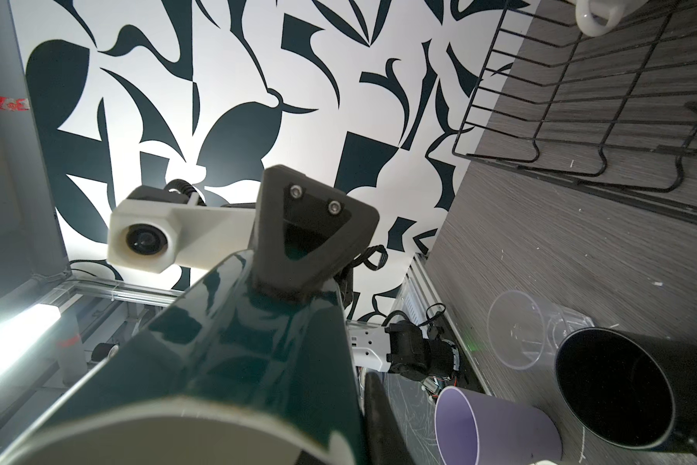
Suppose the image is cut in two down the middle and only the right piece is saved. Is the part of the dish rack at pixel x=654, y=126 in the saved piece?
Answer: yes
If you stood beside the camera facing the same way as the lens, which side is the dish rack at pixel x=654, y=126 on, left or right?
Answer: right
